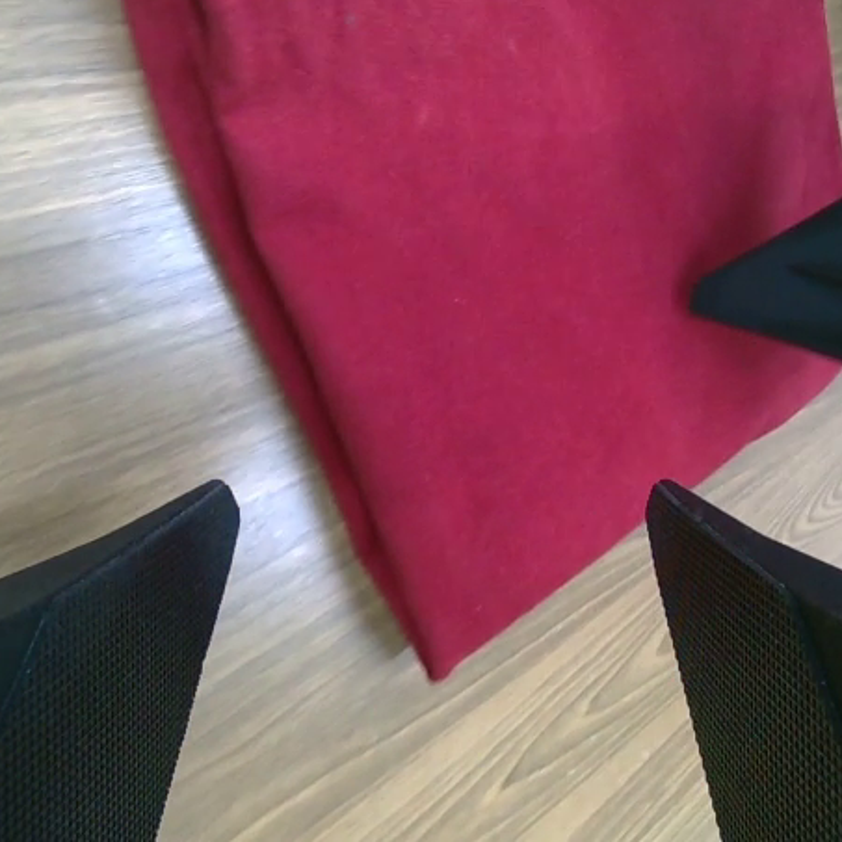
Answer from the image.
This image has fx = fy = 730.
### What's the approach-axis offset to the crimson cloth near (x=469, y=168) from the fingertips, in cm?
10.9 centimeters

